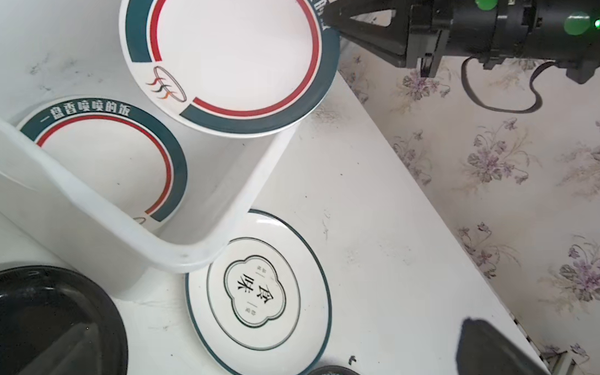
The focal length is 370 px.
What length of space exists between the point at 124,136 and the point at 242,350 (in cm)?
26.0

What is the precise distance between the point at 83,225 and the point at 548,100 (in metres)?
0.737

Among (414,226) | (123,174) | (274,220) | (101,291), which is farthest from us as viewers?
(414,226)

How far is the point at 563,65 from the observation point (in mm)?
281

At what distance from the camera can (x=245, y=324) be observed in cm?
41.6

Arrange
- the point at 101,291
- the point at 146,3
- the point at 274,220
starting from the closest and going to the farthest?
the point at 146,3, the point at 101,291, the point at 274,220

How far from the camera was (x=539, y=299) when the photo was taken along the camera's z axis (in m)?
0.744

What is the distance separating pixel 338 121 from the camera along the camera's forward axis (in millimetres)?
735

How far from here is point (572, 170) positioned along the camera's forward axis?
0.667m

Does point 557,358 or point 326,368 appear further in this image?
point 557,358

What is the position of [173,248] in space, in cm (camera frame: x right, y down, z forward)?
(-8.5, 3.7, 25.3)

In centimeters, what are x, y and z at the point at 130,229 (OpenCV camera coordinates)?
(-11.1, 2.4, 24.3)

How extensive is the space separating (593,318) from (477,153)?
0.313 meters

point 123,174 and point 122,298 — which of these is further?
point 123,174

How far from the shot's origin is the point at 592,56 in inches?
10.40

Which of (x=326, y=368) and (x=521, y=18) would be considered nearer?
(x=521, y=18)

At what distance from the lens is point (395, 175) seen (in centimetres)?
73.9

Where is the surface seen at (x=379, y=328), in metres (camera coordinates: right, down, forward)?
(0.101, 0.166, 0.517)

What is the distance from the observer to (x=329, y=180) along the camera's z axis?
0.620m

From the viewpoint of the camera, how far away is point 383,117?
89.1 centimetres

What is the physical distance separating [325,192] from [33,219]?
0.393m

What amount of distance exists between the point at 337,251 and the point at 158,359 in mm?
272

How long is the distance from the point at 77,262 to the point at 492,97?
728 mm
